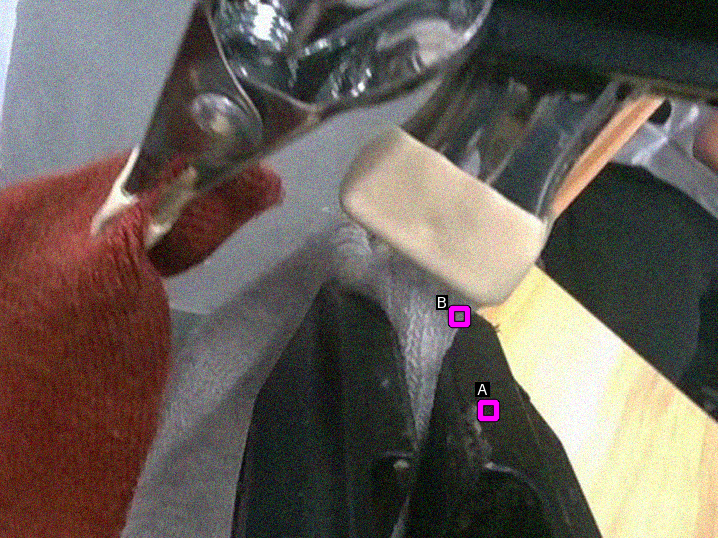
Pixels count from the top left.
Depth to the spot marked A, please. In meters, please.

0.066 meters

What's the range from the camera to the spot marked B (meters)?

0.073 meters

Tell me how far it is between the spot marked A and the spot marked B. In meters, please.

0.011 meters

